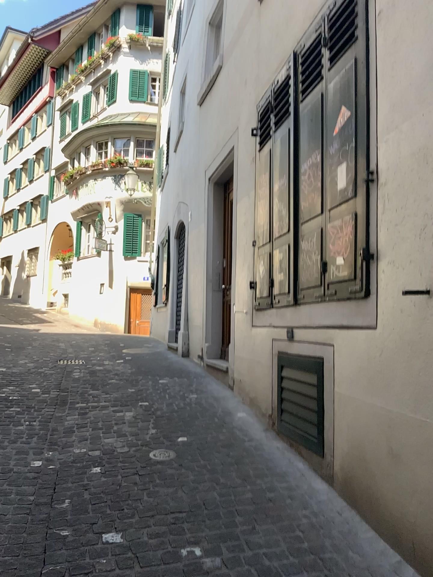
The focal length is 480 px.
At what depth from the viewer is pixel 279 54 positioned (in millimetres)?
4172

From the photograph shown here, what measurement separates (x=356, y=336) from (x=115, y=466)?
72.0 inches

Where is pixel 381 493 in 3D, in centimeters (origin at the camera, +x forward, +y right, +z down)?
(242, 82, 104)

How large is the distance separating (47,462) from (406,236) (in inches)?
107

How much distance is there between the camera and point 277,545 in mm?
2324

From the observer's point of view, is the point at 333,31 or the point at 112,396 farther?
the point at 112,396

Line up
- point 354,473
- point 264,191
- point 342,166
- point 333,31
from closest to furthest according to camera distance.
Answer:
point 354,473, point 342,166, point 333,31, point 264,191

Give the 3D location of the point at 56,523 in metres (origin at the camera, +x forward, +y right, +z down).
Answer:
(2.54, -0.85, 1.24)

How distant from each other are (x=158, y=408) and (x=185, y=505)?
6.44 ft

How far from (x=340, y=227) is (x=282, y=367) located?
140 centimetres

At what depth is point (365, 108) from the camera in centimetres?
271

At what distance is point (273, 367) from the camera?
4.06 m

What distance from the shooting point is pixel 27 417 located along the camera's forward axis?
4258 millimetres

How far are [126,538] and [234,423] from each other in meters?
1.94

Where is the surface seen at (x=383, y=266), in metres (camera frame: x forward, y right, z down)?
(2.46, 0.85, -0.11)

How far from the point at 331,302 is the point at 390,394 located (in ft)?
2.81

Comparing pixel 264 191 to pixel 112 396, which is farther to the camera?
pixel 112 396

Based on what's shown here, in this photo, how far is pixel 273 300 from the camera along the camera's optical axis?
4215mm

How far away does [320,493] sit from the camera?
2.87 m

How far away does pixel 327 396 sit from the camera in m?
3.09

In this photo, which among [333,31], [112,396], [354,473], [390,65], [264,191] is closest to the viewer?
[390,65]

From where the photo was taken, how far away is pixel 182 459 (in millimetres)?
3391

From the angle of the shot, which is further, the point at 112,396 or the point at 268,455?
the point at 112,396
